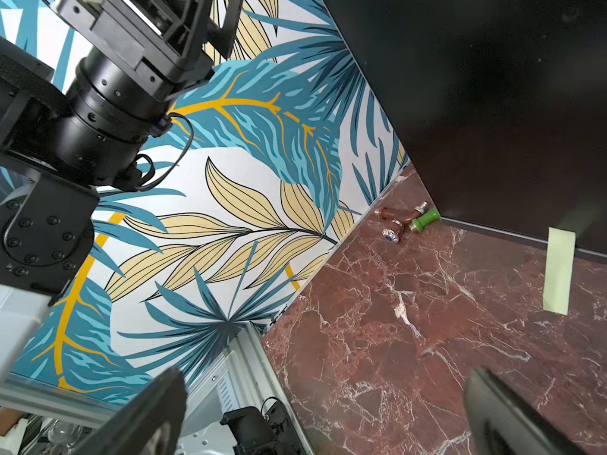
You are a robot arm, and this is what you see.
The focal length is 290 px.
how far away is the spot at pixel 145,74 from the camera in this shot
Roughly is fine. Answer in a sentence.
The camera's distance to the spot at pixel 145,74 comes out to 7 inches.
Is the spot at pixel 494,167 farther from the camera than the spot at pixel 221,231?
Nope.
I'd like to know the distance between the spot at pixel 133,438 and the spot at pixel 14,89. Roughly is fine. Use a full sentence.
Going straight from the spot at pixel 133,438 to the spot at pixel 14,89 covers 9 inches.
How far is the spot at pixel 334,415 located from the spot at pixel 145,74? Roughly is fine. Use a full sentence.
In the real scene, the spot at pixel 334,415 and the spot at pixel 145,74 are separated by 20 inches, point to point.
